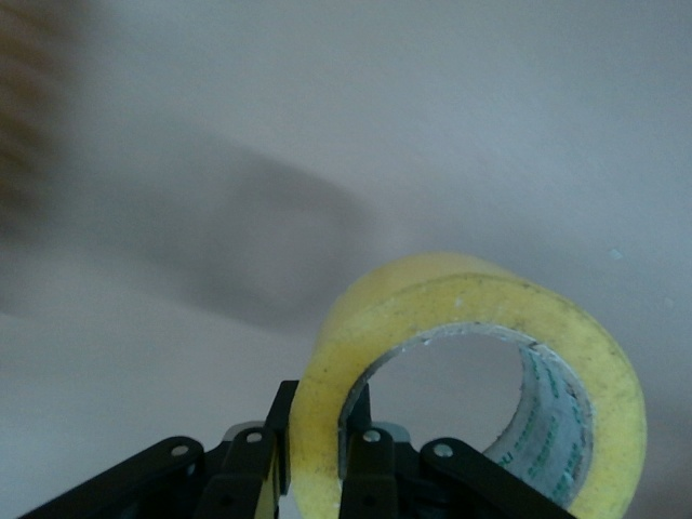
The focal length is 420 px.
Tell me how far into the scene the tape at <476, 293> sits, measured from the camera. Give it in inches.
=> Approximately 4.7 in.
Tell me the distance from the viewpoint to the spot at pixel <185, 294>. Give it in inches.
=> Estimated at 11.7 in.
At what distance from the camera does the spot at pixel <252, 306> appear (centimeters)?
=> Around 30.7 cm.
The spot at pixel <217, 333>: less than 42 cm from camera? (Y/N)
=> Y
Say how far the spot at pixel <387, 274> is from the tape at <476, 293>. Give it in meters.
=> approx 0.035 m
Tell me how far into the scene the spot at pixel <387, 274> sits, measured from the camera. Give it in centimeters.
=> 14.5 cm or so.
